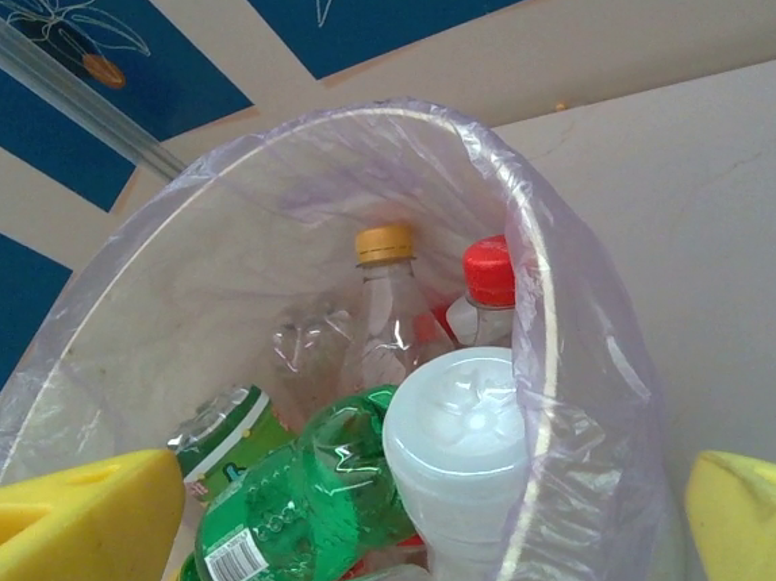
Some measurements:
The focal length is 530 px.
(1) A gripper starting at the camera moves straight at a fixed speed. Which of the white bottle at pixel x=457, y=423 or the gold-capped bottle at pixel x=383, y=243 takes more time to reach?
Options: the gold-capped bottle | the white bottle
Solution: the gold-capped bottle
(2) If the pale lilac bag at pixel x=592, y=410 were nudged away from the picture's centre line, which way would it travel, left or right?
Options: left | right
Solution: right
(3) If this image had been mistakenly mirrored left-to-right, on which side of the white bottle at pixel x=457, y=423 would the green-labelled bottle at pixel x=288, y=504 appear, left or right?
Options: left | right
Solution: right
(4) Would the green-labelled bottle at pixel x=288, y=504 survive a crop that discards everything to the left of the gripper?
Options: no | yes
Solution: no
